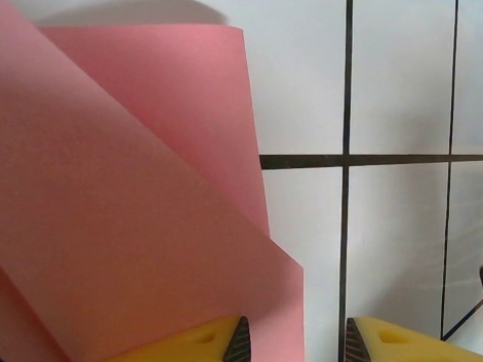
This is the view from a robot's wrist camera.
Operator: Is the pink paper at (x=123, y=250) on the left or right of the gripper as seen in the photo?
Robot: left
